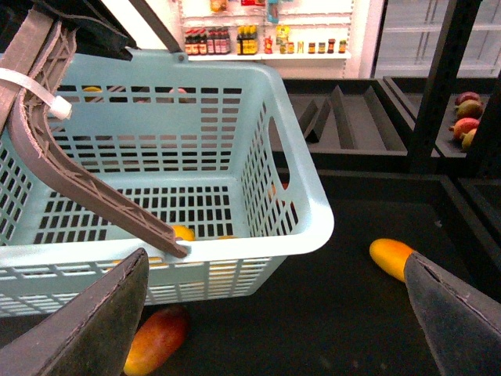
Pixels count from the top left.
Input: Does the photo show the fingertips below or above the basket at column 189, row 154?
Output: Below.
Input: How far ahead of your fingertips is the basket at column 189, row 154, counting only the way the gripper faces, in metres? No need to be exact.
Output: 0.39 m.
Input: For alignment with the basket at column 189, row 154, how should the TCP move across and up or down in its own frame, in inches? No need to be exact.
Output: 4 in left and 5 in down.
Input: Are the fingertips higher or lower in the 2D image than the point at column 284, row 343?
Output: Higher.
